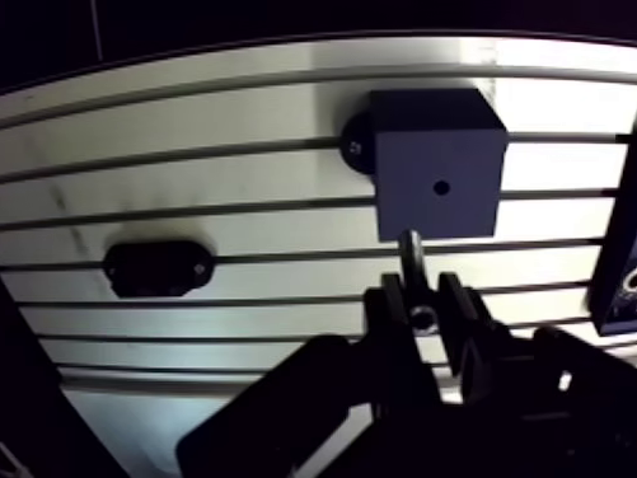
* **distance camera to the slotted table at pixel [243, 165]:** 35 cm
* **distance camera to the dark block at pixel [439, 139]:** 26 cm
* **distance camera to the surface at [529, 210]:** 36 cm
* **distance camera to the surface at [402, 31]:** 29 cm
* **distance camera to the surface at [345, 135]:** 33 cm
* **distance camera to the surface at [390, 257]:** 40 cm
